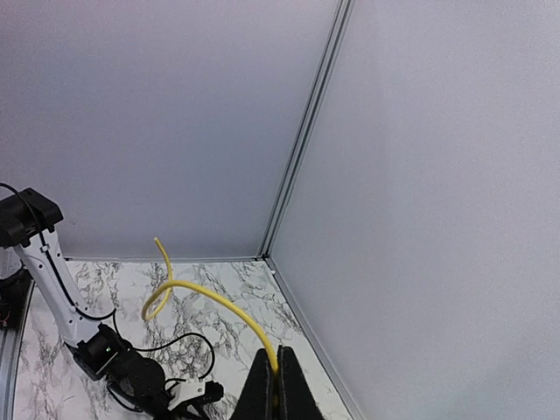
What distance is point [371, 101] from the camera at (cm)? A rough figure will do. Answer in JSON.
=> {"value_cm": 62}
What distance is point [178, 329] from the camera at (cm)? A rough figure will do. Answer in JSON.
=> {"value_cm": 66}
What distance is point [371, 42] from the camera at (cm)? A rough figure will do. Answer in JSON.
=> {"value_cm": 62}
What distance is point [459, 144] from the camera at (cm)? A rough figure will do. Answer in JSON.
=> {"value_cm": 43}
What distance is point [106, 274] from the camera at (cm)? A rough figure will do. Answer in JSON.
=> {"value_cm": 73}
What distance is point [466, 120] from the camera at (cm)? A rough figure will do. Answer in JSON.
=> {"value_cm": 41}
